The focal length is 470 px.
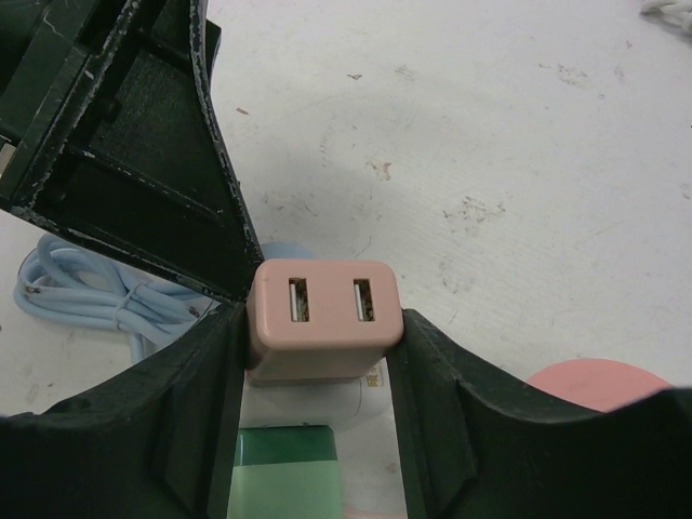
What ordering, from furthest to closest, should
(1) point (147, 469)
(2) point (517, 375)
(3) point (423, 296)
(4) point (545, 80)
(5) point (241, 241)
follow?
(4) point (545, 80), (3) point (423, 296), (2) point (517, 375), (5) point (241, 241), (1) point (147, 469)

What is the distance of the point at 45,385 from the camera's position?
0.878ft

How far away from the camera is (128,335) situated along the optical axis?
0.276m

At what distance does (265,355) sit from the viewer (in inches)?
4.76

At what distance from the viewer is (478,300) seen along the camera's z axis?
27.1cm

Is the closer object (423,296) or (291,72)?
(423,296)

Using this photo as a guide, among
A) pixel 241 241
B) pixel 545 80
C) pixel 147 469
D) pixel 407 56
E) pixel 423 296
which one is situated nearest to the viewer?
pixel 147 469

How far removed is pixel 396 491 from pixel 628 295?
0.165m

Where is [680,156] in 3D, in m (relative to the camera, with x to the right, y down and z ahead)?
(0.214, -0.066, 0.306)

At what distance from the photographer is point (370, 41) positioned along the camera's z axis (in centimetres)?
38.7

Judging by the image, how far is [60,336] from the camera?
0.925 ft

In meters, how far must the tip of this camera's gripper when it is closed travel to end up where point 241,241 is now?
0.036

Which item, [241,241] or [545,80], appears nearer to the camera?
[241,241]

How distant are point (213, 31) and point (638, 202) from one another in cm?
26.2

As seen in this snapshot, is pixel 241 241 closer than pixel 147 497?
No

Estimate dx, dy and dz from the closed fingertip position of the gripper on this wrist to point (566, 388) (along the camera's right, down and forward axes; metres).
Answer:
(0.098, 0.034, 0.043)

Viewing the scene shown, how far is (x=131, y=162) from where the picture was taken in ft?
0.466

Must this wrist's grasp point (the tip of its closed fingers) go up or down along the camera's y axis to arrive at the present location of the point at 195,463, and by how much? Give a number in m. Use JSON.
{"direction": "down", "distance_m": 0.019}

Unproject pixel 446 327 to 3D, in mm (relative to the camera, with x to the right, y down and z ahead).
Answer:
(56, 38, 265)

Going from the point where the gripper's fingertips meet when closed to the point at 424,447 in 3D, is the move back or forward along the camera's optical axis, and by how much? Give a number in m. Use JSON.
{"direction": "back", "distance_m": 0.055}

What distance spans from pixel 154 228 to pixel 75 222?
0.023 m

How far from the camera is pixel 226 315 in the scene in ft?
0.426

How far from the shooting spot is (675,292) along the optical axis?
263 millimetres

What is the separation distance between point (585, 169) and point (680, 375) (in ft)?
0.443

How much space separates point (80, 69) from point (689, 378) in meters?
0.294

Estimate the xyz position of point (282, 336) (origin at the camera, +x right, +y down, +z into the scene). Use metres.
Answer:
(-0.016, 0.019, 0.117)
